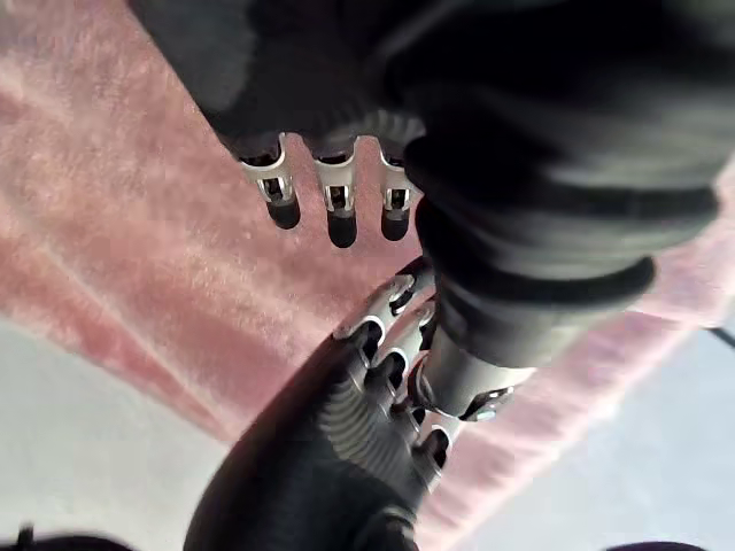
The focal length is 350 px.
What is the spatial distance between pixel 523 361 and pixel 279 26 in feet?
0.30

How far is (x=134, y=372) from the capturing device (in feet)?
1.02

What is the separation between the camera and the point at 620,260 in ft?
0.21

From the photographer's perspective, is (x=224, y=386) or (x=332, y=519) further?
(x=224, y=386)

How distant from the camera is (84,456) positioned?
355mm

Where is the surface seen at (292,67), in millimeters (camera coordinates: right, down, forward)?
(-18, -45, 72)

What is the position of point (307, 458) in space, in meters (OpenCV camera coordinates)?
(-0.020, 0.047, 0.096)

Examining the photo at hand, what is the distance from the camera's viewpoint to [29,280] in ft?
0.96

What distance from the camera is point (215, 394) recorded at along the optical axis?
1.013 feet

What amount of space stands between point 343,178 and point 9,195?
0.30 m

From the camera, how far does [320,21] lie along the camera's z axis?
2.29 inches

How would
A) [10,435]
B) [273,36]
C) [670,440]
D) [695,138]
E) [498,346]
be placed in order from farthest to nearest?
1. [10,435]
2. [670,440]
3. [498,346]
4. [273,36]
5. [695,138]

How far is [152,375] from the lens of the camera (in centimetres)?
31.2

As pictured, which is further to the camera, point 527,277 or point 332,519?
point 332,519

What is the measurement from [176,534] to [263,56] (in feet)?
1.59

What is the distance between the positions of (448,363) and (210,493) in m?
0.09

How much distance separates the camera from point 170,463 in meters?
0.34

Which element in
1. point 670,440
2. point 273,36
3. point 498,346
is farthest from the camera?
point 670,440

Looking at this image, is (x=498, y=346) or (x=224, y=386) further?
(x=224, y=386)

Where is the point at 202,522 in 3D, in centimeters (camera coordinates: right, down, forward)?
(-5.7, 7.6, 11.2)

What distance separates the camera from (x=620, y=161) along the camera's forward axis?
0.05 meters

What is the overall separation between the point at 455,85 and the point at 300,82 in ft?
0.12

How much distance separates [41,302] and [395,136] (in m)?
0.37
